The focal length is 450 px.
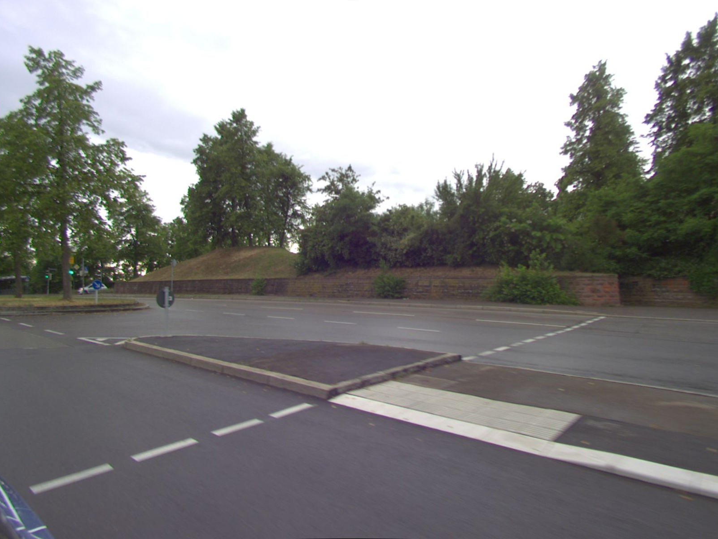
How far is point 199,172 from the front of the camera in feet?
155

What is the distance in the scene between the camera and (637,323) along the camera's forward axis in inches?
489

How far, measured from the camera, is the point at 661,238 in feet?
66.5

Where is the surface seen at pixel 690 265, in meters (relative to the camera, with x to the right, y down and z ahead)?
(14.21, -0.16, 19.32)

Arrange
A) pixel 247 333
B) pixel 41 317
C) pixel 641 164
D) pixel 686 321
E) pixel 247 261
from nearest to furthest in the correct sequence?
pixel 247 333 → pixel 686 321 → pixel 41 317 → pixel 641 164 → pixel 247 261

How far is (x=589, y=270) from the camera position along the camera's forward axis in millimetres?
19822

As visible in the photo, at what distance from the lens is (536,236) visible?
20.8 meters

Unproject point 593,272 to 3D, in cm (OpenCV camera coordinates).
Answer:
(981, 13, 1877)

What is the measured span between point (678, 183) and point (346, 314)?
16.3 m

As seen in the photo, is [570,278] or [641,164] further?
[641,164]

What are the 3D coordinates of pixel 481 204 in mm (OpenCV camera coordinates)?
(6099, -3162, 22275)

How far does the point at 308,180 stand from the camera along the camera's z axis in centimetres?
4990

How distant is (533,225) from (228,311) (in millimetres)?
14438

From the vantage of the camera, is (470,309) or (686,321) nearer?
(686,321)

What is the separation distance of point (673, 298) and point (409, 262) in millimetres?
12663

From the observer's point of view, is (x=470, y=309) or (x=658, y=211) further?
(x=658, y=211)

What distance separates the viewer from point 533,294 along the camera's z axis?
19560 millimetres

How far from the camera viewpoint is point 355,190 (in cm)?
2855

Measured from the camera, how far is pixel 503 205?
73.1 ft

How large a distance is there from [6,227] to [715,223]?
34293mm

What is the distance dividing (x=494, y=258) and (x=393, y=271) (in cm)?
608

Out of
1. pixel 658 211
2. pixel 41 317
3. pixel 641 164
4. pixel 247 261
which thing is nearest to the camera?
pixel 41 317

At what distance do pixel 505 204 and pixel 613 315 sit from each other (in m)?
9.28
